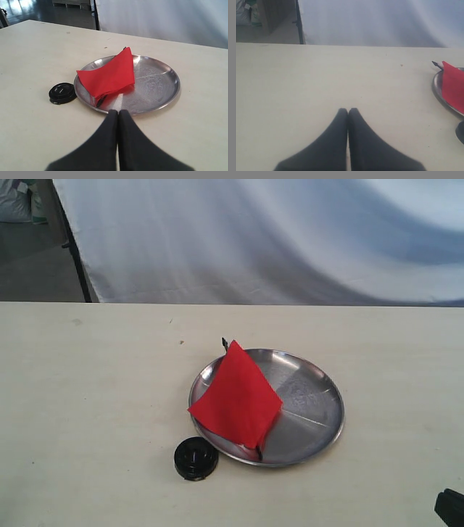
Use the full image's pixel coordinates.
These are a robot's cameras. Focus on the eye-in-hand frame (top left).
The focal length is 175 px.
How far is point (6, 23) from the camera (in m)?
2.863
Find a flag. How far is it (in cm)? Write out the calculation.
Location: (108, 75)
Endpoints: (84, 88), (133, 64)
Size in the image = √((133 − 84)² + (88 − 64)²) = 55 px
Actual size ≈ 14.7 cm
Depth = focal length × actual size ÷ size in the image = 175 × 14.7 ÷ 55 = 46.8 cm
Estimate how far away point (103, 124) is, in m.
0.097
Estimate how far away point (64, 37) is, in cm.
76.3
